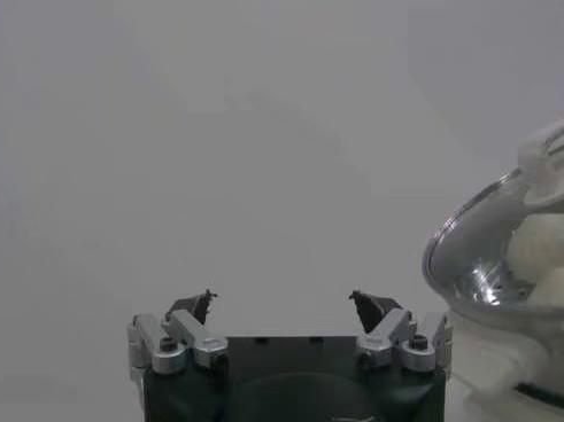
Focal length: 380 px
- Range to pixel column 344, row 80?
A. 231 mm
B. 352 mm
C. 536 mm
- C
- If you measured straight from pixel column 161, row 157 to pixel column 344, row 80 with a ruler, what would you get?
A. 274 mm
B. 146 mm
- A
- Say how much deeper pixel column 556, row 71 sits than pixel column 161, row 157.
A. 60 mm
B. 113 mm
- B
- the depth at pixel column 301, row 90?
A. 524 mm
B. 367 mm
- A
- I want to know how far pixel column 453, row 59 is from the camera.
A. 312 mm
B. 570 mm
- B
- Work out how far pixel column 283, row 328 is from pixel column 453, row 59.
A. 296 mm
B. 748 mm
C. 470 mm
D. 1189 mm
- C
